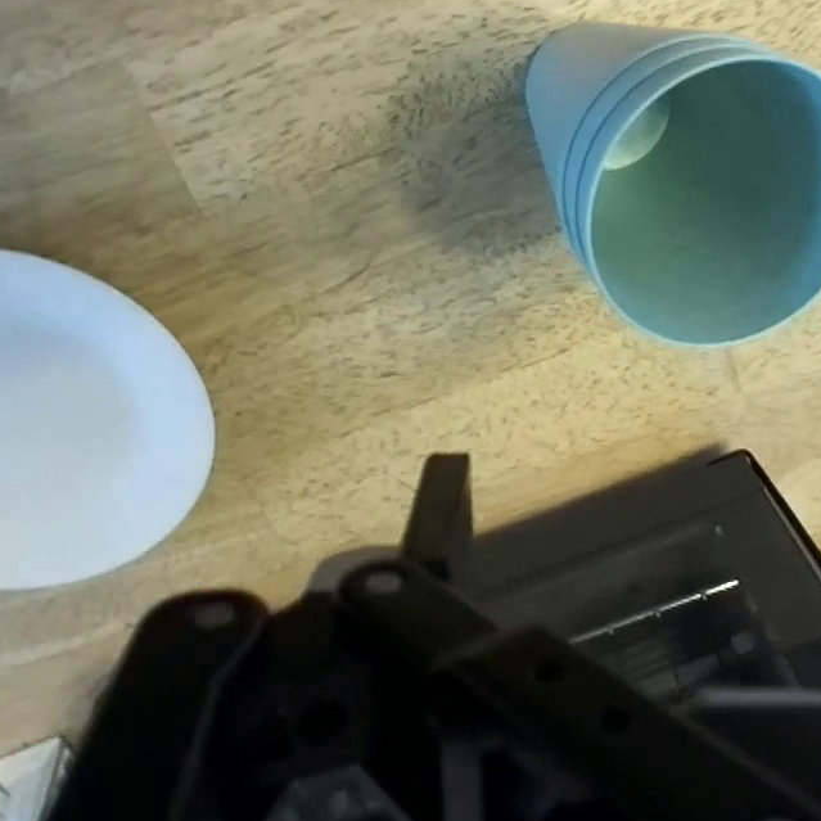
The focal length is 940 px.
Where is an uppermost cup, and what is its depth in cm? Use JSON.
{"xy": [744, 204], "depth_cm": 33.6}
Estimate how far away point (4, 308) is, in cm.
39.1
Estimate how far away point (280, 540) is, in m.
0.49
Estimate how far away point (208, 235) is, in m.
0.40
